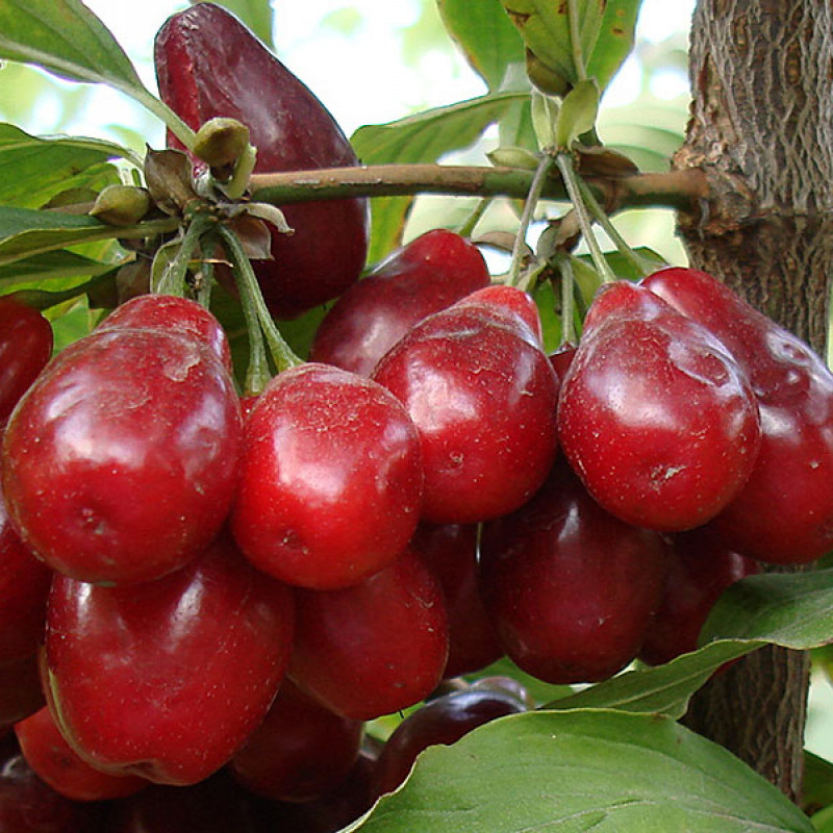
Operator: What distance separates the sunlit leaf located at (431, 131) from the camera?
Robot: ~19.9 cm.
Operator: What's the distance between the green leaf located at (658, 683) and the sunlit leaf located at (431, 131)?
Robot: ~7.8 cm.
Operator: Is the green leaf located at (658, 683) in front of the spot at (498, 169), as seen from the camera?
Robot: Yes.
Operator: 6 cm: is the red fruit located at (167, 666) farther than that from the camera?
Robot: Yes.
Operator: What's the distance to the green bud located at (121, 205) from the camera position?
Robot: ~15.0 cm.
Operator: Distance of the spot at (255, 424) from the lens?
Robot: ~13.0 cm.
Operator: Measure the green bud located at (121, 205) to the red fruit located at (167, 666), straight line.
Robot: ~4.0 cm.
